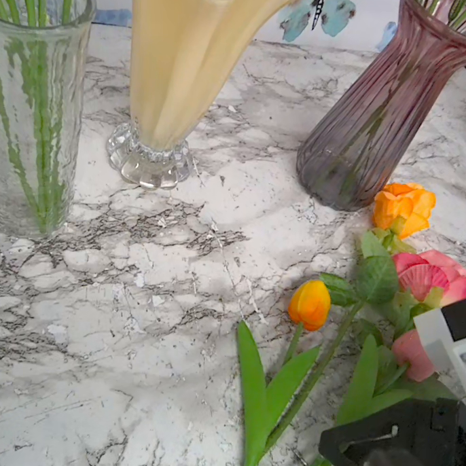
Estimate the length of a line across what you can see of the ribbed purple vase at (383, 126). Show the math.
Physical size ≈ 20.4 cm
Opposite edges: (332, 207), (447, 26)
Apparent size = √((447 - 332)² + (207 - 26)²) = 214 px
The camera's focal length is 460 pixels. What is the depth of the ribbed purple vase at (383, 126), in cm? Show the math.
Depth = focal length × physical size / apparent size = 460 × 20.4 / 214 = 43.9 cm
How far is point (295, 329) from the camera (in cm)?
40.8
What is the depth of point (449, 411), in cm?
25.8
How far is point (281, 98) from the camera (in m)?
0.618
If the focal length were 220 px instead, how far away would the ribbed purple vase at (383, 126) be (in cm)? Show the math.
Depth = focal length × physical size / apparent size = 220 × 20.4 / 214 = 21.0 cm
